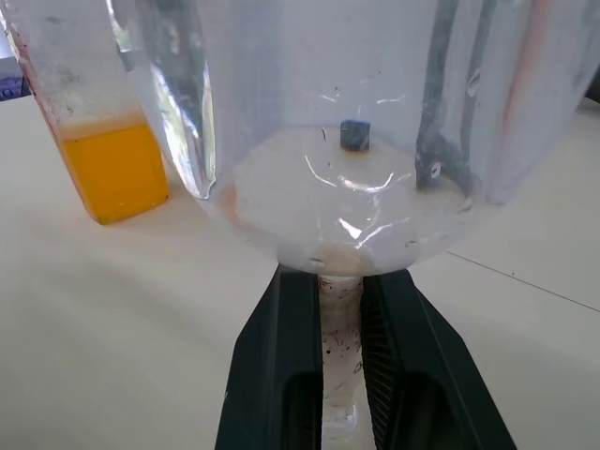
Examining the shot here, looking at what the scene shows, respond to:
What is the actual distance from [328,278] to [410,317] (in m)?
0.017

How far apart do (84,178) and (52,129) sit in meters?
0.032

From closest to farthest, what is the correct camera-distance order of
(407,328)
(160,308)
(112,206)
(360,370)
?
(407,328) → (360,370) → (160,308) → (112,206)

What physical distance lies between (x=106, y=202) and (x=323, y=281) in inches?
8.20

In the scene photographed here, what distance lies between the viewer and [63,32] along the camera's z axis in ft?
0.616

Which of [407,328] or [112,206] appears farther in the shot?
[112,206]

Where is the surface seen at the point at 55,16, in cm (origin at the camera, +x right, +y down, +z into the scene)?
(-11.7, -10.3, 18.2)

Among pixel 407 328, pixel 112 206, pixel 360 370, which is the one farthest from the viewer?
pixel 112 206

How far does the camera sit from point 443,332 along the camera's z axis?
65mm

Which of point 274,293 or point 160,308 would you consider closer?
point 274,293

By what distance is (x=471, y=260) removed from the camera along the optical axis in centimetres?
19.7

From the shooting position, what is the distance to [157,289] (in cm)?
18.7

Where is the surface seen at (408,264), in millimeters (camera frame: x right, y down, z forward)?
(23, 8, 72)

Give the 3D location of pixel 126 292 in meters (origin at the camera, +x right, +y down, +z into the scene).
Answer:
(-0.083, 0.034, 0.186)

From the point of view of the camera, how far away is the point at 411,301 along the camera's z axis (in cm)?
6.8

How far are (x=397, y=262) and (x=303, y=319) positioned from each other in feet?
0.070

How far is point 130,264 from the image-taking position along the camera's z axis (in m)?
0.205

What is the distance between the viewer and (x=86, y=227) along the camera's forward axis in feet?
0.789

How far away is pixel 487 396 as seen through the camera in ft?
0.195

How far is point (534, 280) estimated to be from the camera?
184 millimetres

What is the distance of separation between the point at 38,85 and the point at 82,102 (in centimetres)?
2.1

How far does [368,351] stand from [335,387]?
0.019 m

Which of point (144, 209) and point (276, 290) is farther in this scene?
point (144, 209)
